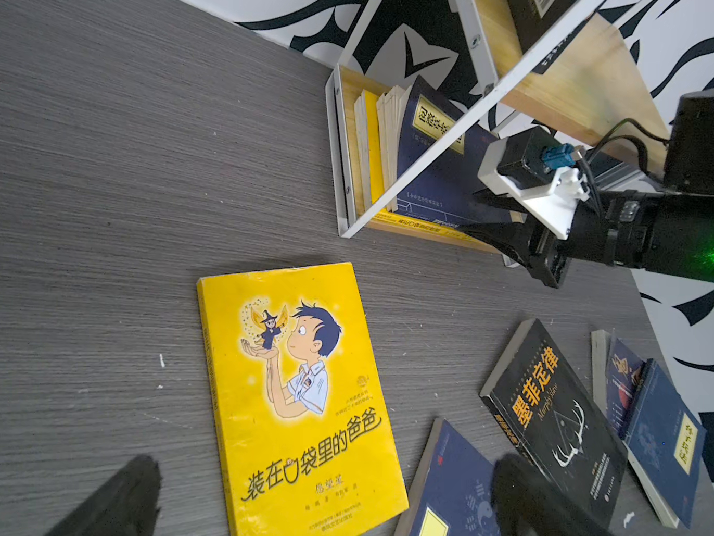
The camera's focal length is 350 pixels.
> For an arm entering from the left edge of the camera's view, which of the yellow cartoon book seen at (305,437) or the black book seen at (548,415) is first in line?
The yellow cartoon book
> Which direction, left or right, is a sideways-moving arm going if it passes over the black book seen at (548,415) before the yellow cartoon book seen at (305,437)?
Left
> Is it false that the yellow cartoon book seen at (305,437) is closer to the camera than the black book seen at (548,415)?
No
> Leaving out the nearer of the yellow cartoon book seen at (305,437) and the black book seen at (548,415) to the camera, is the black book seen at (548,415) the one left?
Yes
